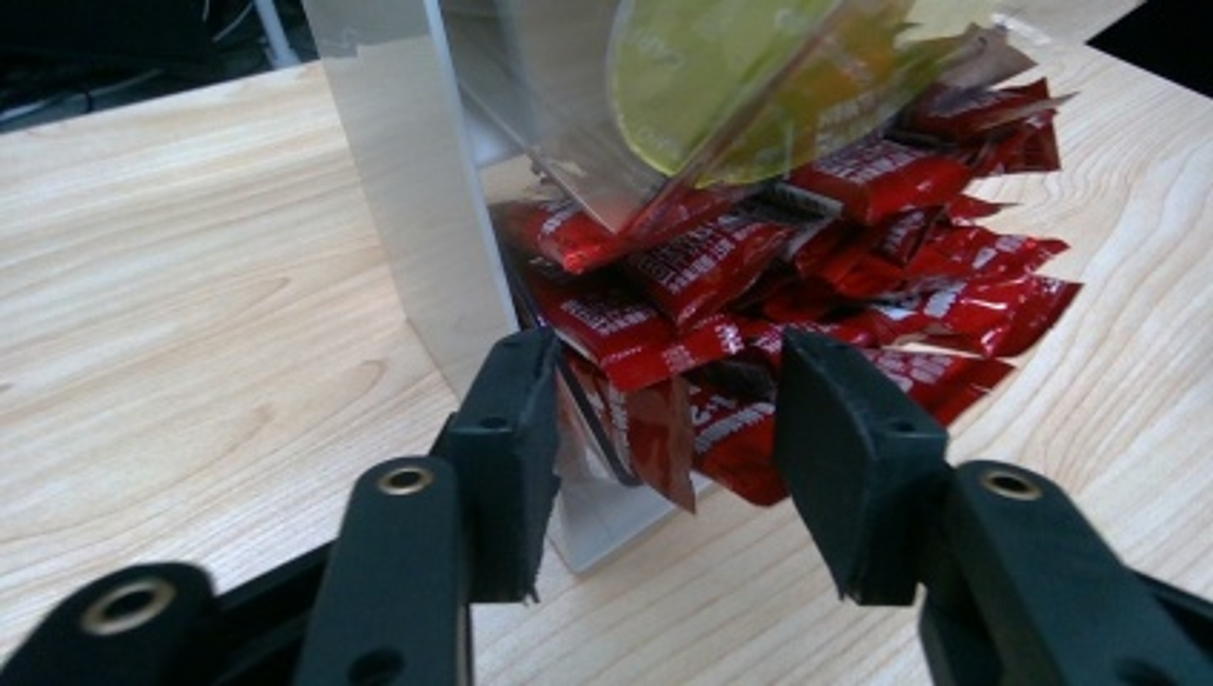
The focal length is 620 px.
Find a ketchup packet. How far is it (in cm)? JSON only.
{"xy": [693, 275], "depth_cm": 10.5}
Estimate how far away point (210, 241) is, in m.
0.274
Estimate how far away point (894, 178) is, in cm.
10.0
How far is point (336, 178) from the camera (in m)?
0.305
